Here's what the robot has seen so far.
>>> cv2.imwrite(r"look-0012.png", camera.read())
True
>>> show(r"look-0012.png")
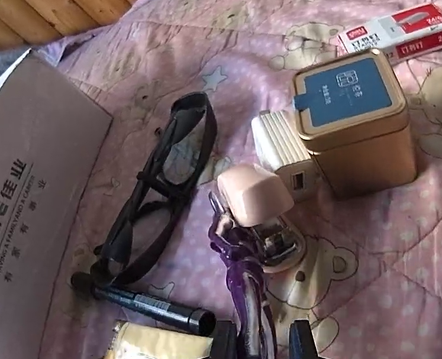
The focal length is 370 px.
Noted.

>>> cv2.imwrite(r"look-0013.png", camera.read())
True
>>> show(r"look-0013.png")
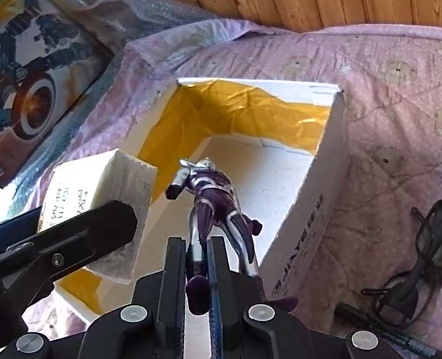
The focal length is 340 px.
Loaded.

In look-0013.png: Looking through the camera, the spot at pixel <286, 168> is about four hundred thirty-five millimetres away.
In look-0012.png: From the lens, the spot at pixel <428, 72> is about one hundred eighty millimetres away.
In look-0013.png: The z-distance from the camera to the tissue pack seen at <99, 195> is one hundred thirty-one millimetres.
